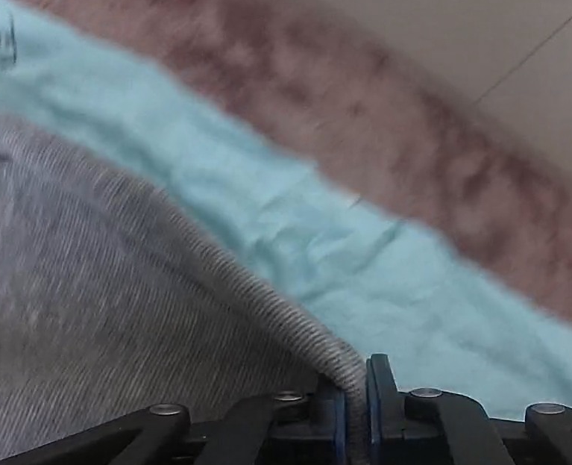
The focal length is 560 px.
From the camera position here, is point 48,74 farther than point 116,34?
No

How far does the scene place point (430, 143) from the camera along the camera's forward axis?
1.014m

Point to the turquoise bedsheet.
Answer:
[229, 157]

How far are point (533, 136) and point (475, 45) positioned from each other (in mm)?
248

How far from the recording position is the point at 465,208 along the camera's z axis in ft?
3.227

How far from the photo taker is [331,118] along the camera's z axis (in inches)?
37.07

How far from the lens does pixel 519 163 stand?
3.622ft

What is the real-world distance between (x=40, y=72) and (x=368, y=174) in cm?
75.9

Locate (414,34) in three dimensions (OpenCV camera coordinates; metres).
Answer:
(0.235, -0.373, 0.982)

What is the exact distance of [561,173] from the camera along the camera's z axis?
1105mm

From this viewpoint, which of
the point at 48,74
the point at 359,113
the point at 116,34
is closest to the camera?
the point at 48,74

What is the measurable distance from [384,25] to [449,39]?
126 millimetres

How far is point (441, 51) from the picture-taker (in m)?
0.991

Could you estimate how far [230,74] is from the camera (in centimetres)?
90.4

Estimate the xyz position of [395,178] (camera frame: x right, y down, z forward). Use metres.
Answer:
(0.188, -0.094, 0.943)

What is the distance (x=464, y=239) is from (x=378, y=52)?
1.331 ft

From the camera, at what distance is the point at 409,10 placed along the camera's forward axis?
946 mm

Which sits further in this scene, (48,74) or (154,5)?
(154,5)

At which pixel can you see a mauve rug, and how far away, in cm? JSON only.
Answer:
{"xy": [348, 54], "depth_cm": 102.7}
